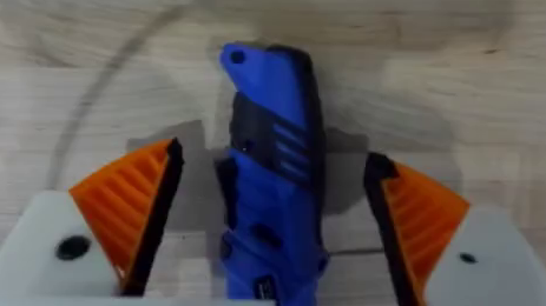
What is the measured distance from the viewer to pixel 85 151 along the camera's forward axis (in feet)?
0.739

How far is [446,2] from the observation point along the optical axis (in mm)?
229

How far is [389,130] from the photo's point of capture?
0.783 feet

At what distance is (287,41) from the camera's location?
0.225 m

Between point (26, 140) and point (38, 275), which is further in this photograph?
point (26, 140)

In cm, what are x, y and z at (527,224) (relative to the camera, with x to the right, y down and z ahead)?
(15.0, 4.2, 25.7)

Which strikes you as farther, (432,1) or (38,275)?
(432,1)

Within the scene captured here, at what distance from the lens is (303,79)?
0.646 ft

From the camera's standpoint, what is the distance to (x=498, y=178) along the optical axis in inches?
9.84

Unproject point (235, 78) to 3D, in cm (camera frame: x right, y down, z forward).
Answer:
(-1.7, -3.4, 19.6)

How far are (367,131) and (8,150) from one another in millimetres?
190

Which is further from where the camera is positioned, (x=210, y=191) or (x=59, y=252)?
(x=210, y=191)

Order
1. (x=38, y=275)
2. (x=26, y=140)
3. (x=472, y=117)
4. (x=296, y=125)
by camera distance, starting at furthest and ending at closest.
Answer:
(x=472, y=117)
(x=26, y=140)
(x=296, y=125)
(x=38, y=275)

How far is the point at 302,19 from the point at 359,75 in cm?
4.3

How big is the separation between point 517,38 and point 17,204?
0.931 ft

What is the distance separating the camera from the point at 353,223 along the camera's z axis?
247mm

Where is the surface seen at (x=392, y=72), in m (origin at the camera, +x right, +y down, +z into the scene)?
(0.064, -0.044, 0.233)

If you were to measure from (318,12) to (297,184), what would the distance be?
0.092 metres

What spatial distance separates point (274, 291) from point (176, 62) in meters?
0.124

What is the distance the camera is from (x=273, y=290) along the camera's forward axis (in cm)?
20.4

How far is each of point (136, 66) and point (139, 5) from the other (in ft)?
0.101

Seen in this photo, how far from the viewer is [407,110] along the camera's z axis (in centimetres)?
23.7

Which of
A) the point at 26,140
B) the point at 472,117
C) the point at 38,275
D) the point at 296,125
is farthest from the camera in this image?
the point at 472,117
